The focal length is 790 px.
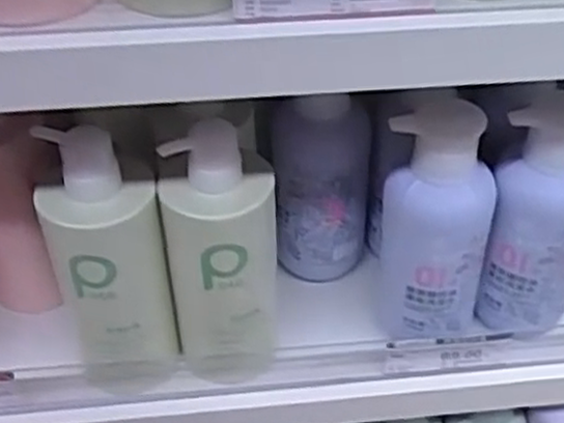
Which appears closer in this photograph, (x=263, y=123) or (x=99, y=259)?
(x=99, y=259)

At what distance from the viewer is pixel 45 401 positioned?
60.9 cm

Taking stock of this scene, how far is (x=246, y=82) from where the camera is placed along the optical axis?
401 mm

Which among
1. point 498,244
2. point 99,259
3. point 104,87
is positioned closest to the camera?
point 104,87

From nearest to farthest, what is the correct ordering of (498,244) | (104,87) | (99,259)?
1. (104,87)
2. (99,259)
3. (498,244)

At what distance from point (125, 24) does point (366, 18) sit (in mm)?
120

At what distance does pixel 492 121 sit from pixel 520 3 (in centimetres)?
16.9

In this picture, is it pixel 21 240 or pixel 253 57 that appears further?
pixel 21 240

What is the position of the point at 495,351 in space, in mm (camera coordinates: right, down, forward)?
(169, 112, 625)

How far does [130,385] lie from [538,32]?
40.1cm

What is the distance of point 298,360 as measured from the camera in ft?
2.040

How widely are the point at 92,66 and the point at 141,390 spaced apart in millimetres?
314

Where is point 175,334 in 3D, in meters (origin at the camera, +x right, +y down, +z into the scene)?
(-0.079, 0.091, 0.593)

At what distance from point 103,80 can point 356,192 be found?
0.296 m

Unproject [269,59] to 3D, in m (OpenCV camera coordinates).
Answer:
(-0.006, -0.075, 0.393)

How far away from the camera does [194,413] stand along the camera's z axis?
614 mm

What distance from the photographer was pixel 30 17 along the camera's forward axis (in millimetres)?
393

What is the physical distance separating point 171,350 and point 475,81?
313 millimetres

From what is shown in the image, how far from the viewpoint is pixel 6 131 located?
0.540 m

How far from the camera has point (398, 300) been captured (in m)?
0.604

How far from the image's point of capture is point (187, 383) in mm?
621

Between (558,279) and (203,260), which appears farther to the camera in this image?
(558,279)

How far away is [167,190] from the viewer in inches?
20.87
